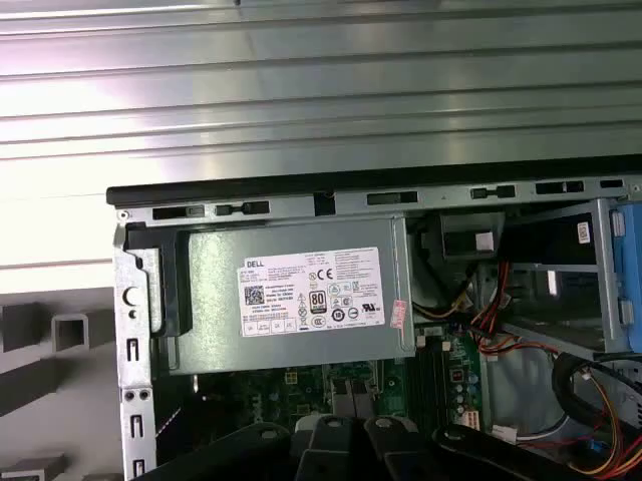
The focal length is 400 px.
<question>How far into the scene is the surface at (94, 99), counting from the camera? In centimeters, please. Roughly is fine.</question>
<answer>Roughly 38 cm from the viewpoint.</answer>
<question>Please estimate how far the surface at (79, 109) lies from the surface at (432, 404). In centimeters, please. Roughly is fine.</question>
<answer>My estimate is 43 cm.</answer>
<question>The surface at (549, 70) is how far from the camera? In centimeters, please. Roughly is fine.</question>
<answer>I'd estimate 39 cm.</answer>
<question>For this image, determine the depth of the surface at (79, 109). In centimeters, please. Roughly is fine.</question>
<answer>Depth: 38 cm.</answer>
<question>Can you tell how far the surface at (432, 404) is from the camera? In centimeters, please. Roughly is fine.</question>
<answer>35 cm, roughly.</answer>
